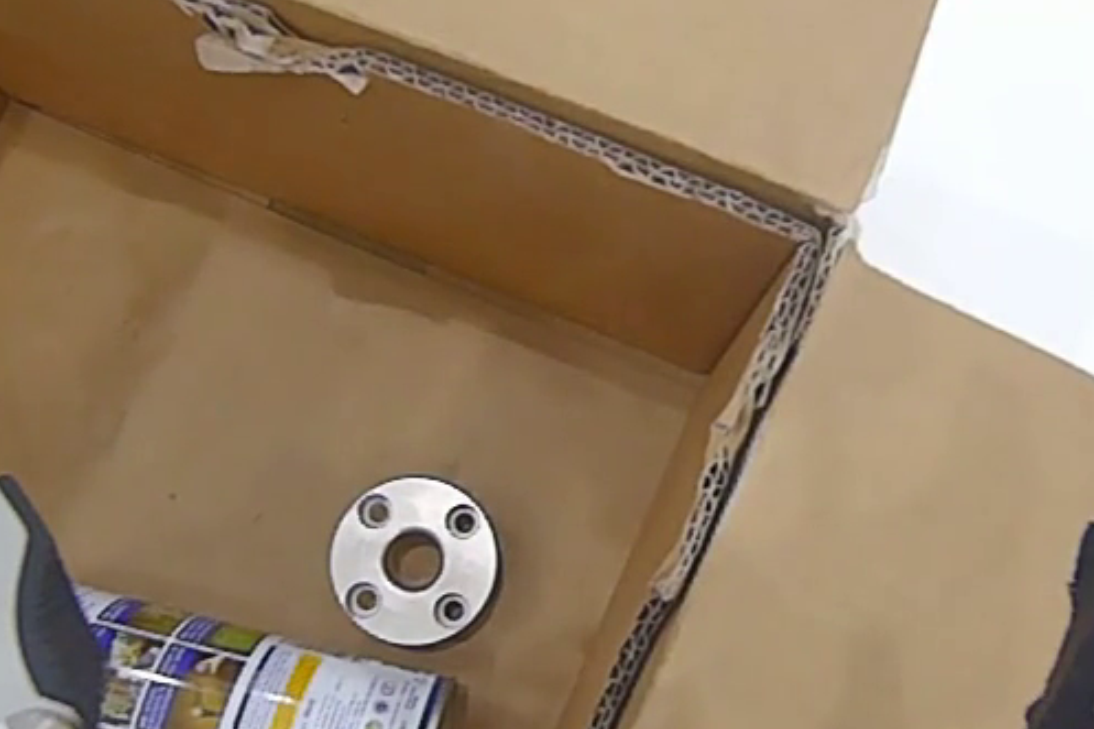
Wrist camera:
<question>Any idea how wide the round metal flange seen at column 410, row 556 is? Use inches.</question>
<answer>For the round metal flange seen at column 410, row 556, the width is 2.2 in.</answer>
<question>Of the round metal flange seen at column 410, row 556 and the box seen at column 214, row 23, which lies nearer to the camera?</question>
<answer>When the round metal flange seen at column 410, row 556 and the box seen at column 214, row 23 are compared by distance to the camera, the closer is the box.</answer>
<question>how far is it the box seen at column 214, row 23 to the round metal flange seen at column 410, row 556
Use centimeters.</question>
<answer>Straight-line distance, the box seen at column 214, row 23 to the round metal flange seen at column 410, row 556: 18.4 cm.</answer>
